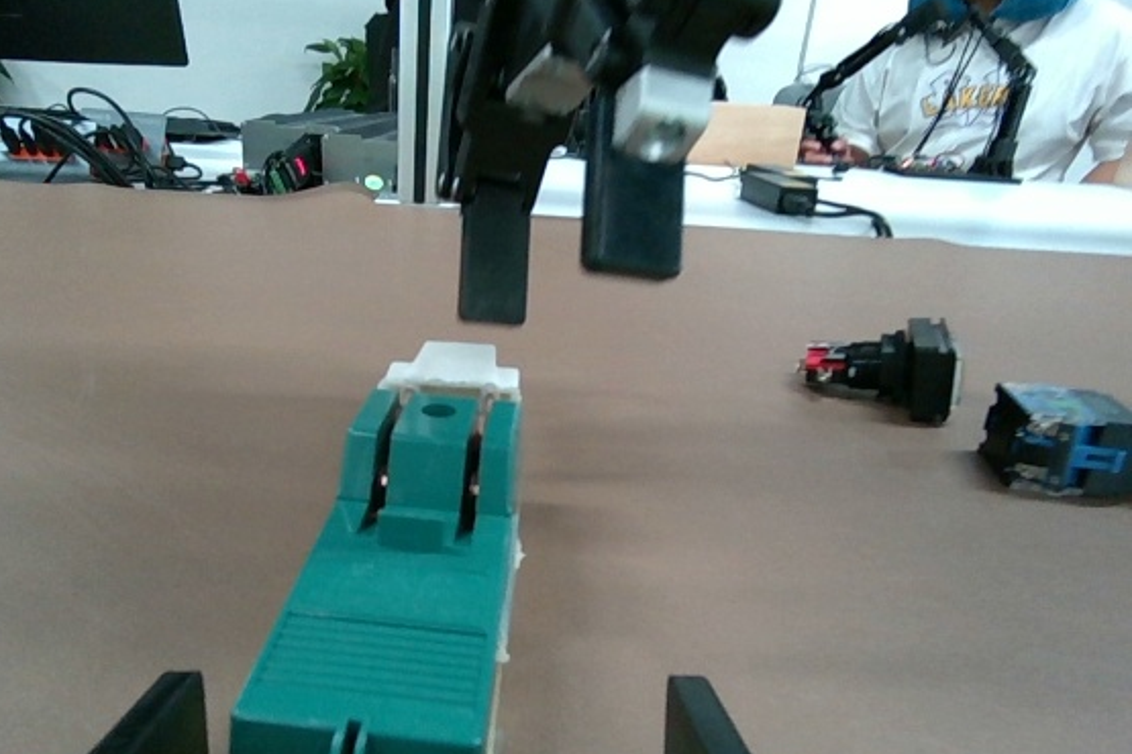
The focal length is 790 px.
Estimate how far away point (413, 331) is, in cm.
40.0
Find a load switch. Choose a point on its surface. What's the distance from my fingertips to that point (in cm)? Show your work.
Where the fingertips would meet: pixel (436, 721), depth ≈ 16.4 cm
Load switch: pixel (386, 638), depth ≈ 14.8 cm
Ahead = object depth - fingertip depth = 14.8 - 16.4 = -1.6 cm
Right of the fingertips ≈ -0.8 cm
Down from the fingertips ≈ -2.2 cm
Straight-line distance = √(ahead² + right² + down²) = √((-1.6)² + (-0.8)² + (-2.2)²) = 2.8 cm
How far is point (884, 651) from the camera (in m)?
0.198
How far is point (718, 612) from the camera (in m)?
0.209
